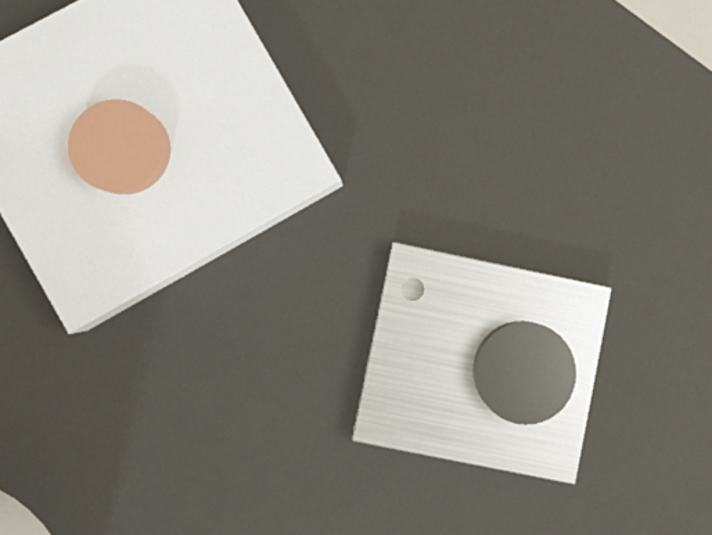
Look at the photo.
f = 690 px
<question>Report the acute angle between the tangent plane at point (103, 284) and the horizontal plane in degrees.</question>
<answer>roughly 0°</answer>
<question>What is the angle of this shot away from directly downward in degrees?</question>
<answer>roughly 1°</answer>
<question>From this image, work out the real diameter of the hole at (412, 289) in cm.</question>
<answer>roughly 0.9 centimeters</answer>
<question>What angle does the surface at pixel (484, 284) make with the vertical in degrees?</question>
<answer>roughly 90°</answer>
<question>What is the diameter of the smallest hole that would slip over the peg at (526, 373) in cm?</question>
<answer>roughly 3.7 centimeters</answer>
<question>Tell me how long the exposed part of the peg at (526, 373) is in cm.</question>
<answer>roughly 0.7 centimeters</answer>
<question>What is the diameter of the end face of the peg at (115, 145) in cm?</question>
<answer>roughly 3.2 centimeters</answer>
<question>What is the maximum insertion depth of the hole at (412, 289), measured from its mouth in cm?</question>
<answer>roughly 0.5 centimeters</answer>
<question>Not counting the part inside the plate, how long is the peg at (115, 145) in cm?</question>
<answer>roughly 0.9 centimeters</answer>
